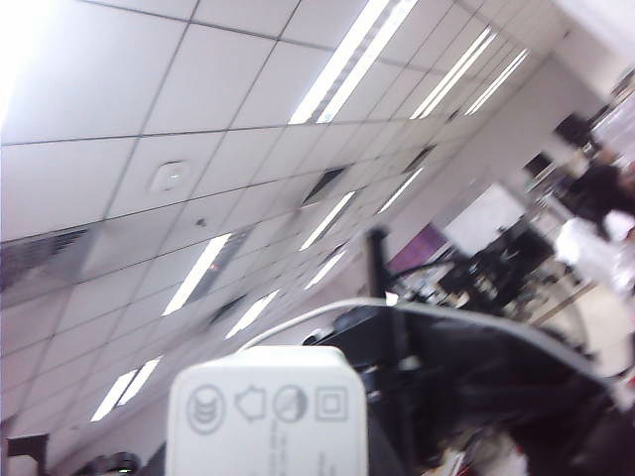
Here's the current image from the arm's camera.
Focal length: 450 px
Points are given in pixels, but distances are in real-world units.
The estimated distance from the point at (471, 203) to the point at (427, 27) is 13.5 feet.
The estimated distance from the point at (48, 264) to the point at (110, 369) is 7.6 feet.
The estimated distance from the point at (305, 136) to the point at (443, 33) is 4.7 feet.
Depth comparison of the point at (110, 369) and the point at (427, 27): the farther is the point at (110, 369).
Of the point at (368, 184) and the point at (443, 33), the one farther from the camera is the point at (368, 184).
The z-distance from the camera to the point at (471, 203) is 23.0 feet.
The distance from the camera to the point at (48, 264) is 7.8 feet.
